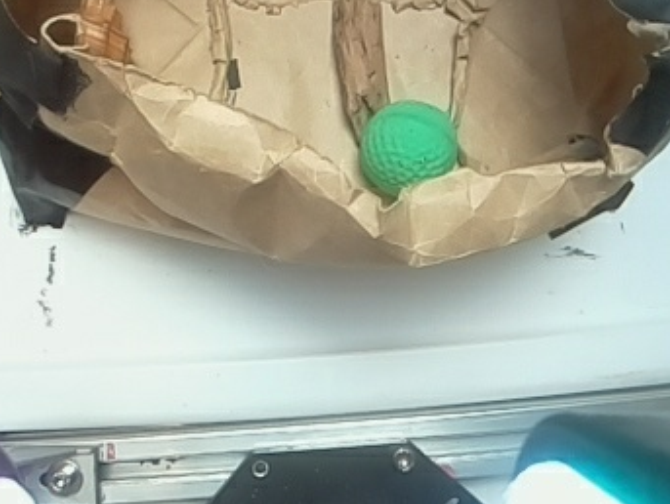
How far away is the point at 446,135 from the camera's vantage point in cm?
26.9

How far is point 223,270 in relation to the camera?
11.62 inches

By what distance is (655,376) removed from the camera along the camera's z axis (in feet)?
1.043

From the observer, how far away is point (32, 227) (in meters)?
0.286

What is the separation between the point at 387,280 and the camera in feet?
0.996

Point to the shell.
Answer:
(106, 24)

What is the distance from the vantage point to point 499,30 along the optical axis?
0.986ft

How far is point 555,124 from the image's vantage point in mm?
292
